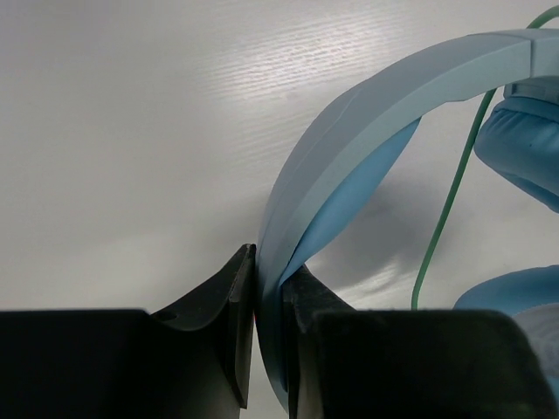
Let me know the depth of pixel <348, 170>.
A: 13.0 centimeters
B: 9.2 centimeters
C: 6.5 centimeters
B: 9.2 centimeters
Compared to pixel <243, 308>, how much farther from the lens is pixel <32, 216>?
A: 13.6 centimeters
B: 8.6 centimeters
A: 13.6 centimeters
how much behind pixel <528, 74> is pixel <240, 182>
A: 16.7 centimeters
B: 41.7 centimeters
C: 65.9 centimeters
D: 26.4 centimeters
A: 16.7 centimeters
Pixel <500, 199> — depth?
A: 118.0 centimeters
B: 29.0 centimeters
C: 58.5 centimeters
B: 29.0 centimeters
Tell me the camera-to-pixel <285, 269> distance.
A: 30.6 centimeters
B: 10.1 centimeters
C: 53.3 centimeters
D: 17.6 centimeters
B: 10.1 centimeters
